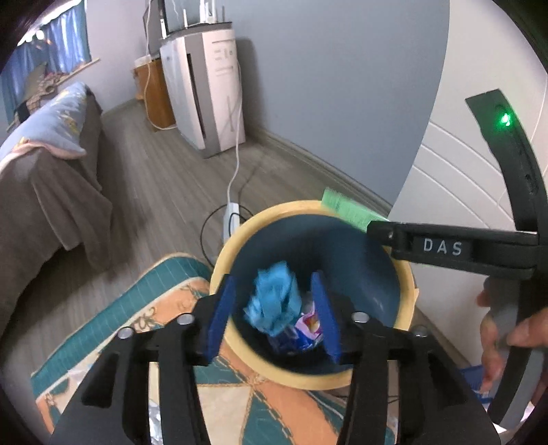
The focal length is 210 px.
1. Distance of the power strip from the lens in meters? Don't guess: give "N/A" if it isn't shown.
Roughly 0.552 metres
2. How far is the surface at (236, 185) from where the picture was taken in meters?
Roughly 0.767 metres
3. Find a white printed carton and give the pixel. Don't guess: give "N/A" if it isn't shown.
N/A
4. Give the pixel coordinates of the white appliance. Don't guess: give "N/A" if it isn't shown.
(209, 86)
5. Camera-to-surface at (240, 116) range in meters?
Roughly 0.863 metres
